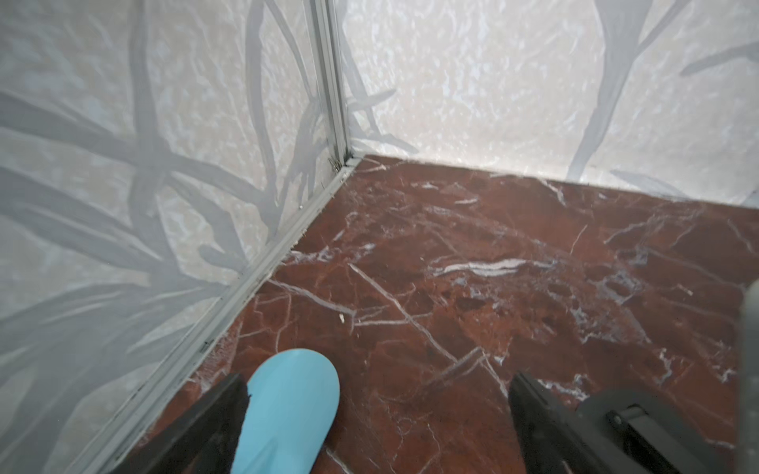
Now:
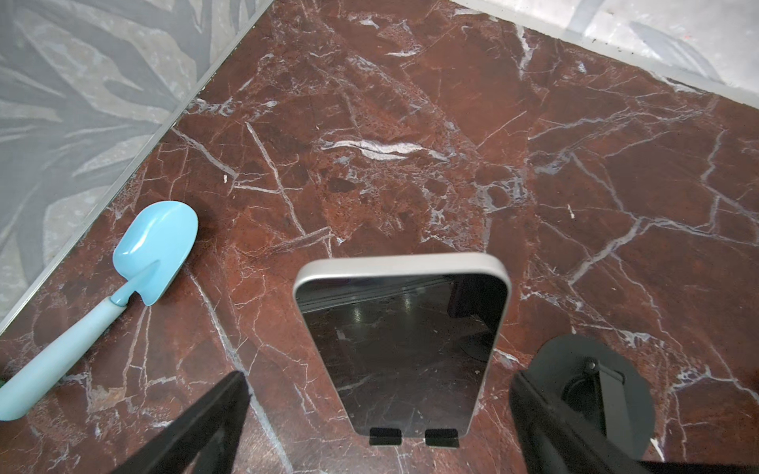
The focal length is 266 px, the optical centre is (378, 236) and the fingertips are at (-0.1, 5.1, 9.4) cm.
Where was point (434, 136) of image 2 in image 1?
[529, 251]
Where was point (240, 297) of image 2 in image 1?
[409, 466]
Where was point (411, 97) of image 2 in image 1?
[492, 227]
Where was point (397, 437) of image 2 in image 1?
out of view
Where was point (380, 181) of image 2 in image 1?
[506, 293]
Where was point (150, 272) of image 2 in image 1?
[266, 460]
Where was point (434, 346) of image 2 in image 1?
out of view
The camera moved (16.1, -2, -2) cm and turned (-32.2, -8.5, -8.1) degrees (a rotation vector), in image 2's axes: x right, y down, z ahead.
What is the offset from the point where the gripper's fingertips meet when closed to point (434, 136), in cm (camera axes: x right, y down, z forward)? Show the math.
Match in image 1: (529, 251)
Lens distortion: small
With the camera's turn undone = (529, 251) rotated by (32.2, 8.5, 8.1) degrees = (618, 113)
Disparity in x = 618 - 434 = 184 px
Pixels from centre = 618 - 378 = 240 px
Depth = (focal length * move right - pixels from centre * move ahead) / disparity = (266 * 16.1 - 240 * (-2)) / 184 = (4282.6 - (-480)) / 184 = 4762.6 / 184 = 25.9 cm
Right of the camera: about 5.5 cm
Down from the camera: about -9.1 cm
From the fingertips = (right, down, depth) - fingertips = (5.5, -9.1, 25.9) - (-0.1, 5.1, 9.4) = (5.6, -14.2, 16.5) cm
Is that point where the fingertips would close? no
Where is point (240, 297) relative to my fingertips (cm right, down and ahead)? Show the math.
Match in image 1: (409, 466)
Lens distortion: small
With the camera's turn undone = (409, 466) rotated by (32.2, 8.5, 8.1) degrees = (422, 282)
Disparity in x = 422 - 240 = 182 px
Pixels from centre = 422 - 378 = 44 px
Depth = (focal length * move right - pixels from centre * move ahead) / disparity = (266 * 16.1 - 44 * (-2)) / 182 = (4282.6 - (-88)) / 182 = 4370.6 / 182 = 24.0 cm
Right of the camera: about -12.4 cm
Down from the camera: about 5.2 cm
From the fingertips = (right, down, depth) - fingertips = (-12.4, 5.2, 24.0) - (-0.1, 5.1, 9.4) = (-12.3, 0.1, 14.6) cm
Is that point where the fingertips would close? no
